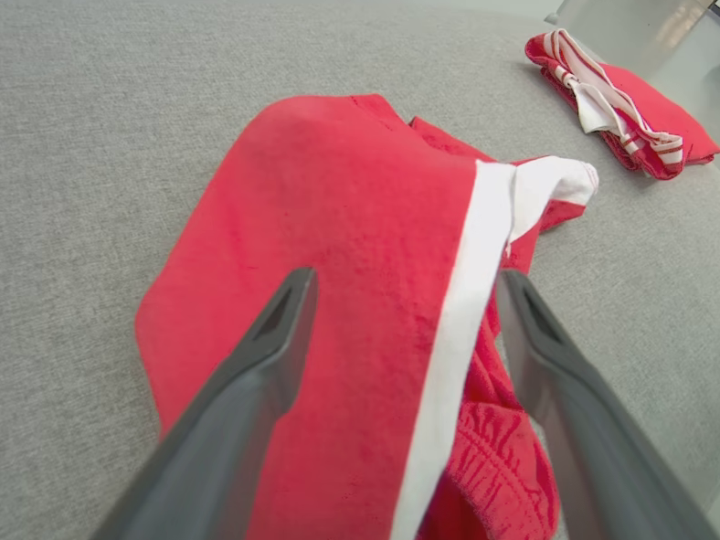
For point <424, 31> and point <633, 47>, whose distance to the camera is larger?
Point <633, 47>, by depth.
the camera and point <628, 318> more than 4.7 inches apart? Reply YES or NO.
YES
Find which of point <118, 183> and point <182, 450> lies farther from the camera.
That's point <118, 183>.
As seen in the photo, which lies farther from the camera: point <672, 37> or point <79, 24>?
Point <672, 37> lies farther out.
